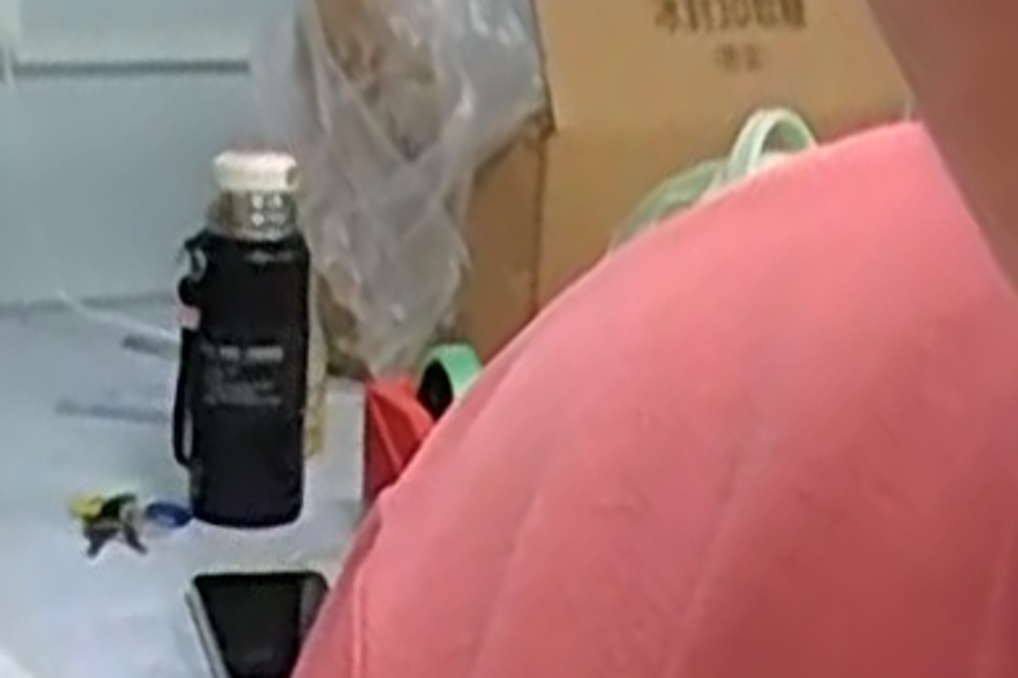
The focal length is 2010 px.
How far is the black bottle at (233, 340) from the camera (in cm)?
122.6
